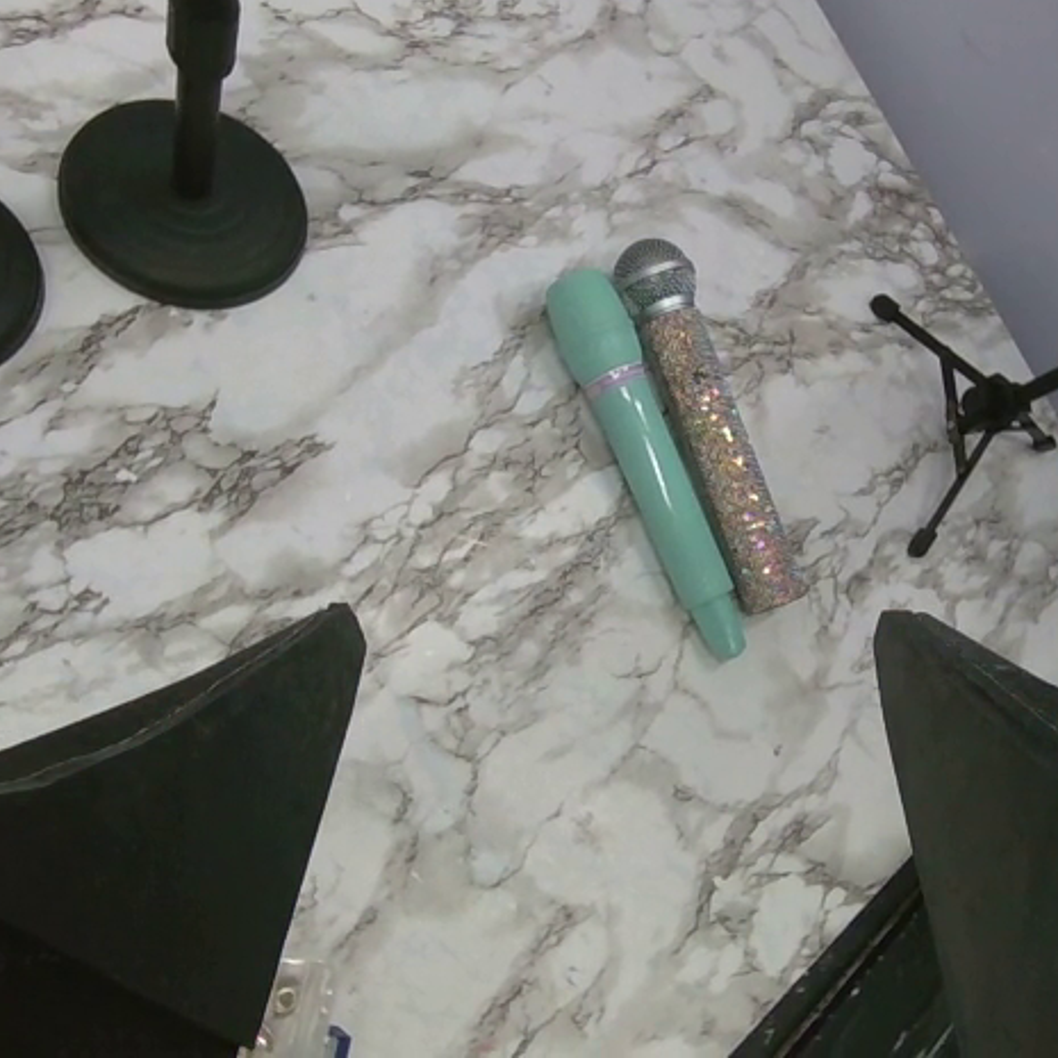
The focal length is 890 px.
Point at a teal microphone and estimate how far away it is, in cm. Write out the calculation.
Location: (597, 340)
Opposite edges: (565, 274), (743, 647)
Span in pixels = sqrt((743 - 565)^2 + (647 - 274)^2) = 413 px
Physical span: about 23.5 cm
Distance from the camera = focal length * physical span / span in pixels = 890 * 23.5 / 413 = 50.6 cm
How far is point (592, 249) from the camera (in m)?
0.563
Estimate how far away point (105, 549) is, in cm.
38.7
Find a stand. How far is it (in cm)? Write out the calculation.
Location: (183, 203)
Opposite edges: (61, 174), (243, 126)
Span in pixels = sqrt((243 - 61)^2 + (174 - 126)^2) = 188 px
Physical span: about 8.8 cm
Distance from the camera = focal length * physical span / span in pixels = 890 * 8.8 / 188 = 41.7 cm
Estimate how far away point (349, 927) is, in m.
0.393
